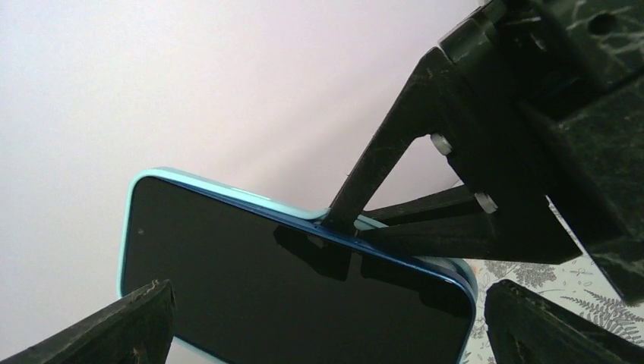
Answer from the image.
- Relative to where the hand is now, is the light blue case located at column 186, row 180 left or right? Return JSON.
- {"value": "left"}
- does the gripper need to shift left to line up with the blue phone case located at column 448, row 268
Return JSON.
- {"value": false}
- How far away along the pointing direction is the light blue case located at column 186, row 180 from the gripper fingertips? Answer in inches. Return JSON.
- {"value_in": 2}
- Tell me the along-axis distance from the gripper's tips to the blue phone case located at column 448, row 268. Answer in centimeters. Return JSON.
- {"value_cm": 2}
